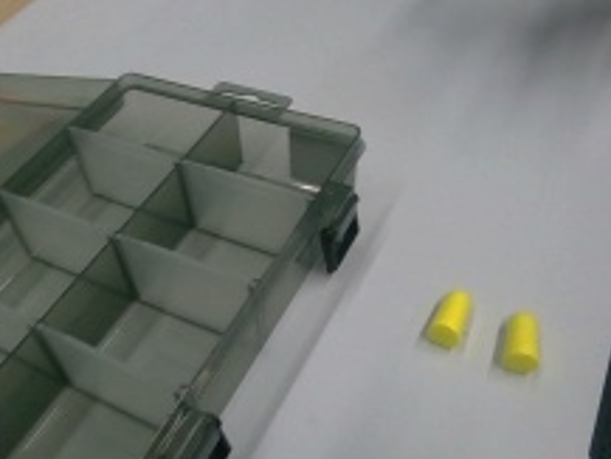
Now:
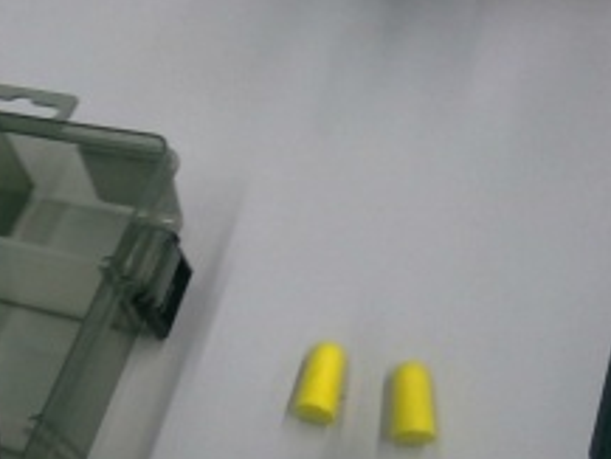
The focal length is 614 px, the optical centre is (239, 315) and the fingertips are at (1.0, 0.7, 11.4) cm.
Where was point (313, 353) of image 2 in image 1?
[447, 296]
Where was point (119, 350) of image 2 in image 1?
[295, 280]
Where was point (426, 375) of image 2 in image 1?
[534, 322]
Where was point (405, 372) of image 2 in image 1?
[518, 318]
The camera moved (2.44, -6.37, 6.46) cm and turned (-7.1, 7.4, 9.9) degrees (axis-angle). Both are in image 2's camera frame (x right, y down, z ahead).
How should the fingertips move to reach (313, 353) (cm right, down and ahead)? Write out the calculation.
Same point in image 1: (447, 296)
Lens distortion: small
Without the rotation = (447, 296) rotated by (7.1, -7.4, -9.9) degrees = (352, 193)
Parallax in y = 193 - 353 = -160 px
Pixels from centre = 193 - 315 = -122 px
Depth = (focal length * move down - pixels from centre * move ahead) / parallax = (614 * (-6.37) - (-122) * 6.46) / (-160) = (-3911.18 - (-788.12)) / (-160) = -3123.06 / (-160) = 19.5 cm
Right of the camera = (x - centre x) * depth / focal length = (313 - 239) * 19.5 / 614 = 2.4 cm
Down from the camera = (y - centre y) * depth / focal length = (353 - 315) * 19.5 / 614 = 1.2 cm
Offset = (right, down, depth) - fingertips = (2.4, 1.2, 19.5) - (1.0, 0.7, 11.4) = (1.4, 0.5, 8.1) cm
Between the fingers? no
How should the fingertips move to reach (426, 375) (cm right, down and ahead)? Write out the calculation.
Same point in image 1: (534, 322)
Lens distortion: small
Without the rotation = (534, 322) rotated by (7.1, -7.4, -9.9) degrees = (435, 205)
Parallax in y = 205 - 375 = -170 px
Pixels from centre = 205 - 315 = -110 px
Depth = (focal length * move down - pixels from centre * move ahead) / parallax = (614 * (-6.37) - (-110) * 6.46) / (-170) = (-3911.18 - (-710.6)) / (-170) = -3200.58 / (-170) = 18.8 cm
Right of the camera = (x - centre x) * depth / focal length = (426 - 239) * 18.8 / 614 = 5.7 cm
Down from the camera = (y - centre y) * depth / focal length = (375 - 315) * 18.8 / 614 = 1.8 cm
Offset = (right, down, depth) - fingertips = (5.7, 1.8, 18.8) - (1.0, 0.7, 11.4) = (4.7, 1.1, 7.4) cm
Between the fingers? no
